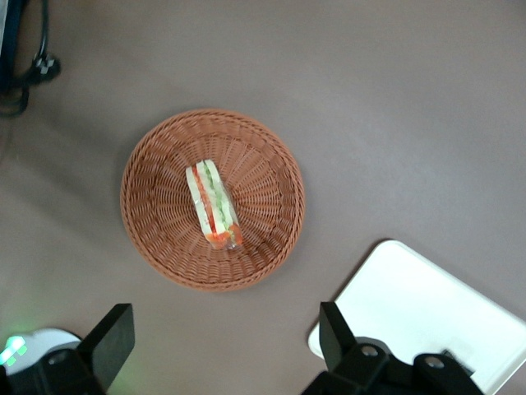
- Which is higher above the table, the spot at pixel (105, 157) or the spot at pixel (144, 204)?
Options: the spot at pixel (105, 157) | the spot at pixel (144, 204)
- the spot at pixel (144, 204)
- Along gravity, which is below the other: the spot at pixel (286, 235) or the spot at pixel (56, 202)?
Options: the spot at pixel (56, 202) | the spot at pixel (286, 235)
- the spot at pixel (56, 202)
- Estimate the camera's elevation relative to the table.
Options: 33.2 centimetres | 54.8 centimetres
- 54.8 centimetres
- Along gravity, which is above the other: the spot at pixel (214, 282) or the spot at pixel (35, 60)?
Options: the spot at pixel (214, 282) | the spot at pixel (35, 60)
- the spot at pixel (214, 282)
